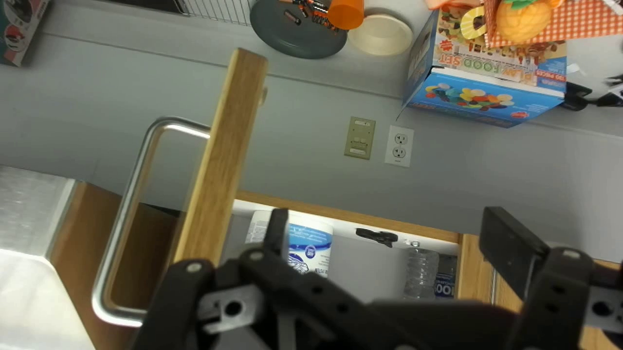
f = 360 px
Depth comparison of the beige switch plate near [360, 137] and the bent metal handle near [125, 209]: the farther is the beige switch plate.
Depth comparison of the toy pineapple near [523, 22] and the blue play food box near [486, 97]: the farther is the blue play food box.
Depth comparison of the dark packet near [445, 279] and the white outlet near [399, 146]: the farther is the white outlet.
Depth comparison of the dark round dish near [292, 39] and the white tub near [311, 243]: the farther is the dark round dish.
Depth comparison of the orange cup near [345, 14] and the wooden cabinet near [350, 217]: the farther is the orange cup.
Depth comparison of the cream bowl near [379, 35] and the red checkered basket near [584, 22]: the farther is the cream bowl.
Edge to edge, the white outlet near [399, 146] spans 2.9 inches.
